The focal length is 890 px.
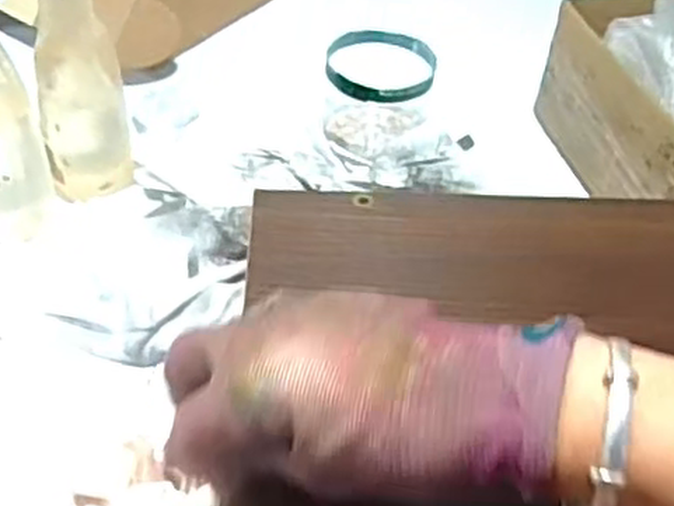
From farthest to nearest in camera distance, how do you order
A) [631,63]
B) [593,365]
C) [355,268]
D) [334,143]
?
[334,143], [631,63], [355,268], [593,365]

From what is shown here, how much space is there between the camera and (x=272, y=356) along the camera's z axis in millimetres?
290

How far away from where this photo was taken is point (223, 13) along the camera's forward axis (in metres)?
1.056

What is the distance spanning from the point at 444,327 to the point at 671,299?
20.9 centimetres

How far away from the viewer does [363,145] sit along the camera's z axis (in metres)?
0.889

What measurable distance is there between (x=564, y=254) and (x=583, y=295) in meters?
0.024

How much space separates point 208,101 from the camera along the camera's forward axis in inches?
36.95

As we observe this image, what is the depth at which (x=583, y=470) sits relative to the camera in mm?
259

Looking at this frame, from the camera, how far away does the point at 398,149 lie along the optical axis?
837 mm

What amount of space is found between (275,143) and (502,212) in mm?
422

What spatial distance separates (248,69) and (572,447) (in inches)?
31.88

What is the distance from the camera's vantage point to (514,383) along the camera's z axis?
0.275 metres

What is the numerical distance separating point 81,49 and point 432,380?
0.532 metres

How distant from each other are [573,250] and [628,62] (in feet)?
1.269

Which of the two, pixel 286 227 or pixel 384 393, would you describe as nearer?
pixel 384 393

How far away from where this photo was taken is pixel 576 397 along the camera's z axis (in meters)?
0.267

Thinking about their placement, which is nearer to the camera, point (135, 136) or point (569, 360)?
point (569, 360)

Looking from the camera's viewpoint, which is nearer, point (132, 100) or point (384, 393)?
point (384, 393)

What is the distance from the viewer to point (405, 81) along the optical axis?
2.685 ft

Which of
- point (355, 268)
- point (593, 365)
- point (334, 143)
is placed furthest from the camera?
point (334, 143)

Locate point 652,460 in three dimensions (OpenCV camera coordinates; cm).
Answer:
(9.0, 5.9, 25.4)

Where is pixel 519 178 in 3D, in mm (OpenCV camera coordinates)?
(174, -71, 853)

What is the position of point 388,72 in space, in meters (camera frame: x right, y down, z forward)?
(0.048, -0.166, 0.823)
